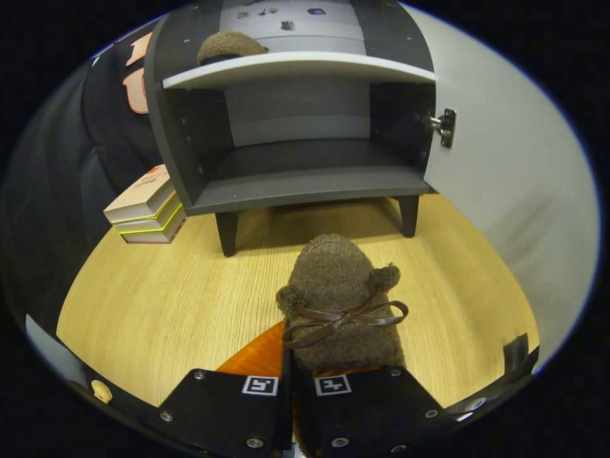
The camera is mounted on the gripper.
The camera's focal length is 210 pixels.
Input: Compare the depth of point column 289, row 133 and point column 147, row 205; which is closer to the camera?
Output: point column 147, row 205
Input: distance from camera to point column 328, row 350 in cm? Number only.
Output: 8.9
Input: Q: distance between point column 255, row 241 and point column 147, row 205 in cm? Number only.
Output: 22.3
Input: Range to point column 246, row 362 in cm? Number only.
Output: 8.0
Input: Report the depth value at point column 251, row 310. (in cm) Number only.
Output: 24.6
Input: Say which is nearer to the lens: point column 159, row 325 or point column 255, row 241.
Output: point column 159, row 325
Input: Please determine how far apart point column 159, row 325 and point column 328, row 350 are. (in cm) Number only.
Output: 27.8
